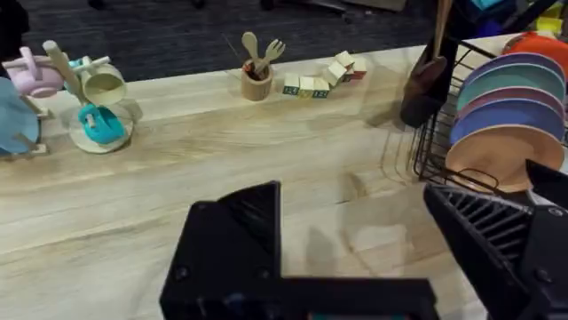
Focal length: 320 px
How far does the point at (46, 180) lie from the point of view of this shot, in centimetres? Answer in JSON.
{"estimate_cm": 53.0}
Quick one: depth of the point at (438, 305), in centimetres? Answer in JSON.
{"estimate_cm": 56.1}
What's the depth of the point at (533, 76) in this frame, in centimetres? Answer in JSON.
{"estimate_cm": 59.9}
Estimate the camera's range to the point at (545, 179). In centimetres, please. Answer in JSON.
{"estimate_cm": 46.4}
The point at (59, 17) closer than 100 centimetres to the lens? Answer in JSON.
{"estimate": false}
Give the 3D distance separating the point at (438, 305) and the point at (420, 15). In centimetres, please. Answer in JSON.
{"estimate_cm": 202.9}
